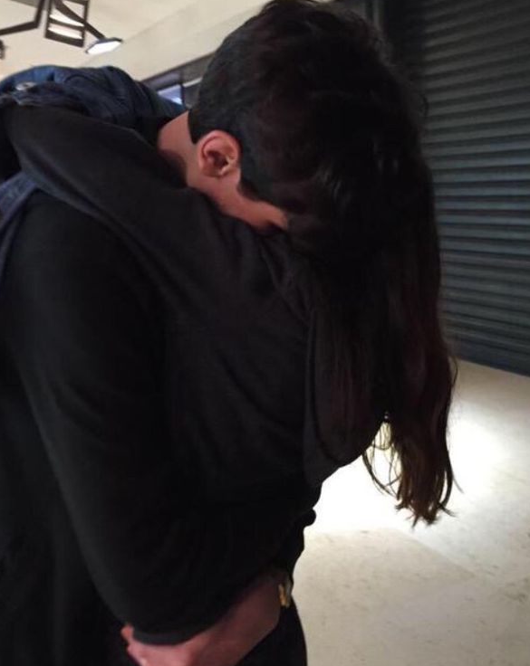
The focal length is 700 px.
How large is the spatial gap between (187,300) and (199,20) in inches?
202

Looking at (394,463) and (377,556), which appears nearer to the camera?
(394,463)

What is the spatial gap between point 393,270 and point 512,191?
3.85m

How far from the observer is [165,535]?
663 millimetres

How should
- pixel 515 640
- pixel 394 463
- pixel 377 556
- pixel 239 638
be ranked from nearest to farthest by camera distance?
pixel 239 638, pixel 394 463, pixel 515 640, pixel 377 556

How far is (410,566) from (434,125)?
3179 millimetres

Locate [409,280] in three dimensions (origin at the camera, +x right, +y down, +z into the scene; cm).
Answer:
(16, -6, 76)

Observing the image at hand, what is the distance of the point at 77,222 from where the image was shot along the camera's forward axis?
622 mm

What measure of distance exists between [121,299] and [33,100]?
0.22 metres

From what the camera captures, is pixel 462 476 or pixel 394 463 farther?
pixel 462 476

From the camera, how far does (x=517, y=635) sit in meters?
2.09

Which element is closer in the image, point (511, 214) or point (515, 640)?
point (515, 640)

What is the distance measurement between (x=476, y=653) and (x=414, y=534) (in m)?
0.71

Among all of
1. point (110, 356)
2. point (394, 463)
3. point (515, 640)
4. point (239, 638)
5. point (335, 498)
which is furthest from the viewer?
point (335, 498)

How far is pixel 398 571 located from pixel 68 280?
7.10 feet

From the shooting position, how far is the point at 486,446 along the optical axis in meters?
3.42

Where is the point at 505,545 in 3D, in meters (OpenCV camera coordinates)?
(0.87, 0.77, 2.56)

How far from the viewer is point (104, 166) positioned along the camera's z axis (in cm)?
63

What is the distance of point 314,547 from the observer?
2.68m

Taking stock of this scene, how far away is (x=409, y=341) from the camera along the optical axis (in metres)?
0.77

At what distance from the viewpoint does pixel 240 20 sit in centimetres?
489

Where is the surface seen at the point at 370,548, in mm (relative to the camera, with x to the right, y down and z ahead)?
(393, 806, 2647)

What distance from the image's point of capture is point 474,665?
1.99 meters
